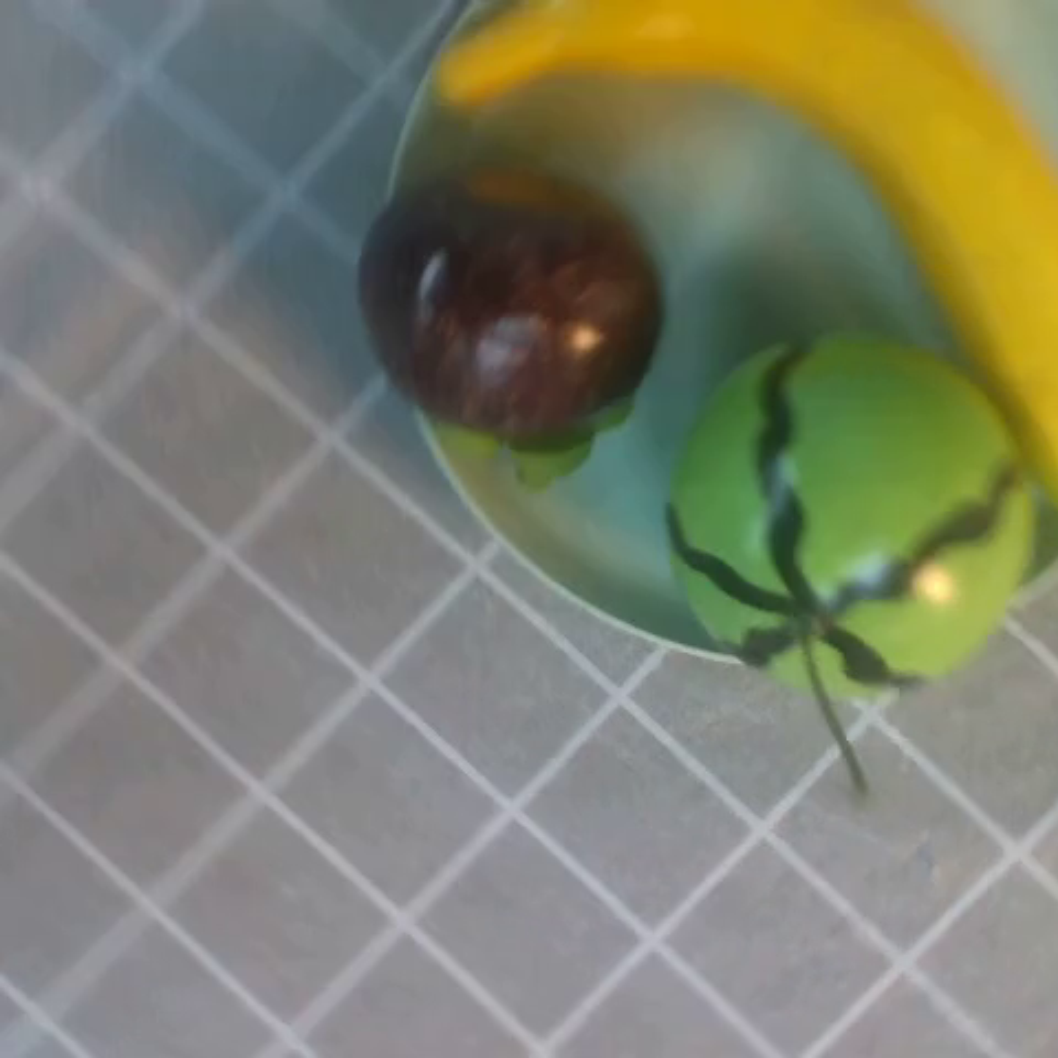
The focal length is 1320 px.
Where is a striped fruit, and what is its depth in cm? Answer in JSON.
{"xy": [849, 514], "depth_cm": 23.1}
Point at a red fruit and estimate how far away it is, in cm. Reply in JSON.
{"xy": [510, 305], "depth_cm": 24.3}
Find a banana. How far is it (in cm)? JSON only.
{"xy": [970, 199], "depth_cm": 25.7}
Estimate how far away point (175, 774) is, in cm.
28.7
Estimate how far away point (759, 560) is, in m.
0.238
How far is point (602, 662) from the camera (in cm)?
28.9
